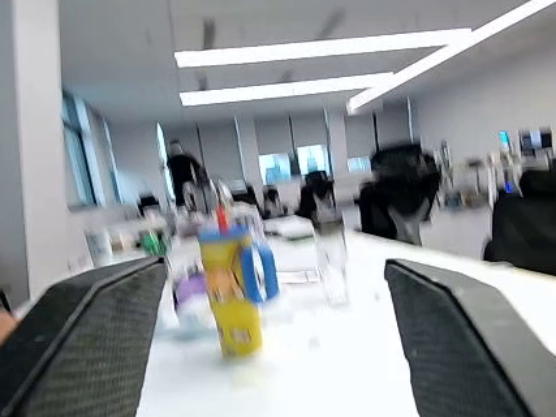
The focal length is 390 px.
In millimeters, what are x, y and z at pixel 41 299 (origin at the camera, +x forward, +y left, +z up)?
(68, 42, -16)

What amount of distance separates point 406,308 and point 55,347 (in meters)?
0.068

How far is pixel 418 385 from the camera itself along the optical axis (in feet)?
0.263

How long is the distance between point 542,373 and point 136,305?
2.82 inches

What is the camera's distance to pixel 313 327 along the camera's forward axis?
678 mm

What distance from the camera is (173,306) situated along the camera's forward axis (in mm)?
752

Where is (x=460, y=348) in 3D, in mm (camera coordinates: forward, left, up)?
(63, -29, -23)

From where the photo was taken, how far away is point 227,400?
0.478m

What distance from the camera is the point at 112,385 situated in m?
0.069

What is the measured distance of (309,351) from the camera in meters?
0.590

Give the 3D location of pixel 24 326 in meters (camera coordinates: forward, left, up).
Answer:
(0.061, 0.041, -0.019)

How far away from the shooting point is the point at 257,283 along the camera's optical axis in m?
0.579

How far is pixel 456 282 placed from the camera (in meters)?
0.073

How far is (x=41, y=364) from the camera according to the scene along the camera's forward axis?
2.11 inches
